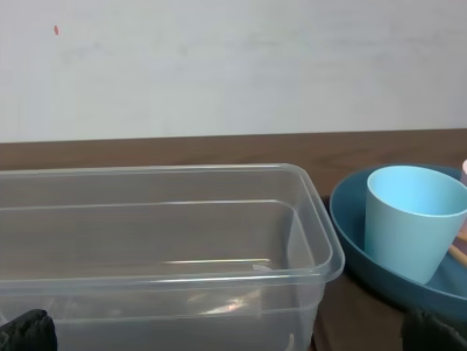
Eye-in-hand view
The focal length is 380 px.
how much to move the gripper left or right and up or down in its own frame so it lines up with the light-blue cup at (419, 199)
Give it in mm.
The in-plane displacement from the gripper axis to the light-blue cup at (419, 199) amounts to 165 millimeters to the right and 74 millimeters down.
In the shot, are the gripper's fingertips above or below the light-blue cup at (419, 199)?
In the shot, the gripper's fingertips are below the light-blue cup at (419, 199).
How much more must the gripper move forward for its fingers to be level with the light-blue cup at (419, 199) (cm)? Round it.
It's 22 centimeters.
